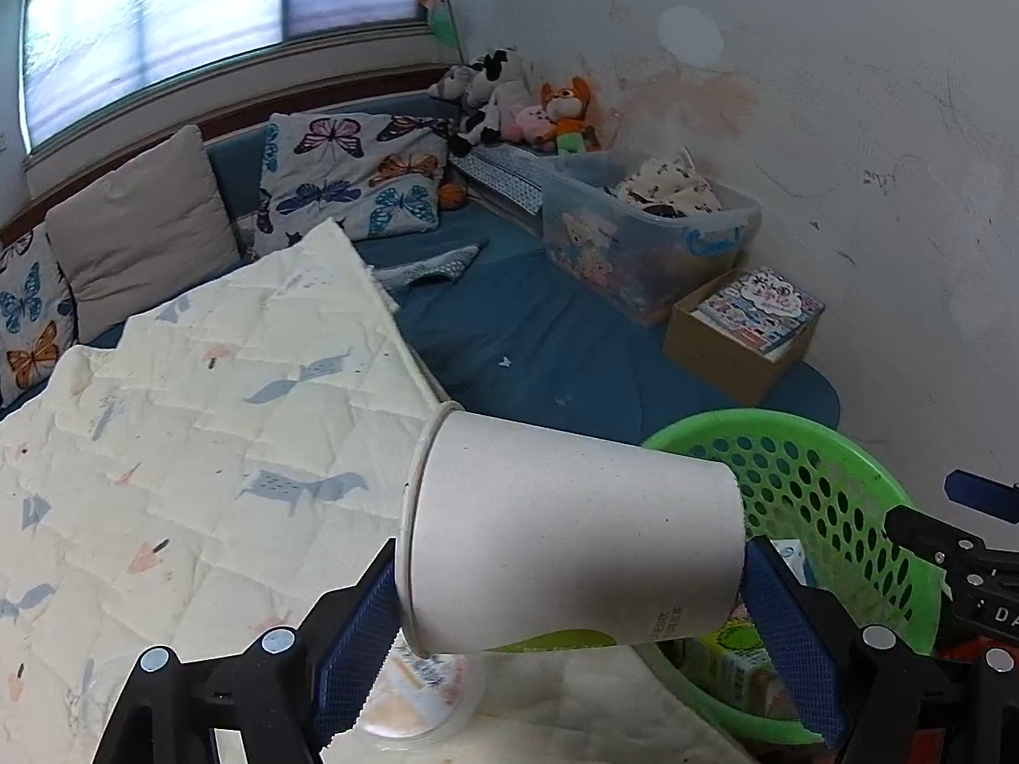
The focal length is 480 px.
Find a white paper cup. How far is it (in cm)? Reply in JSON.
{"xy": [534, 538], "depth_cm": 9.9}
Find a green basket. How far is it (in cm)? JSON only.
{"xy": [810, 485], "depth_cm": 39.8}
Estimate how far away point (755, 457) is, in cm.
40.3
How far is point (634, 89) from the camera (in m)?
0.990
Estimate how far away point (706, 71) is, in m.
0.808
